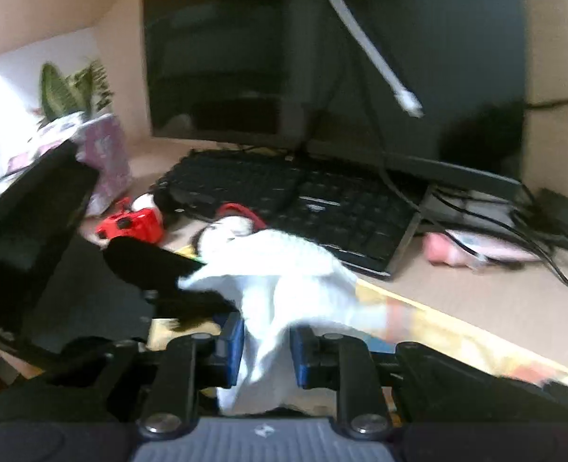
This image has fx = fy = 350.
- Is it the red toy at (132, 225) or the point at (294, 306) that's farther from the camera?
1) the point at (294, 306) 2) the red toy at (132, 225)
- 2
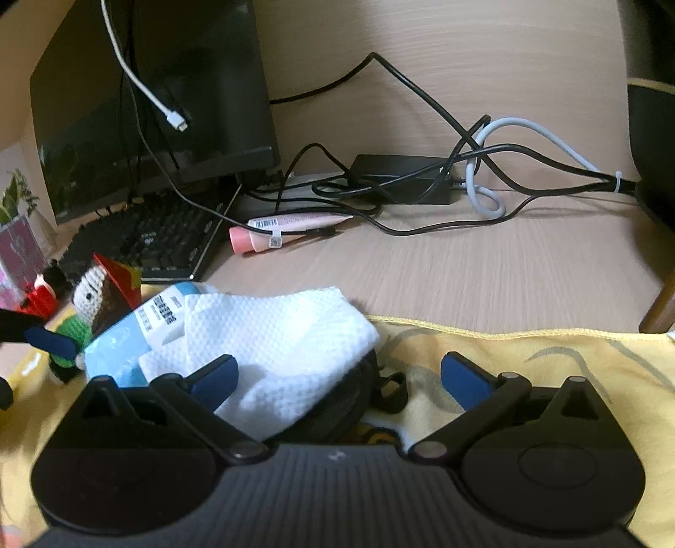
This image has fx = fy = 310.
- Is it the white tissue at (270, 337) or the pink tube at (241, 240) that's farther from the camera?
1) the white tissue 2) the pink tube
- 2
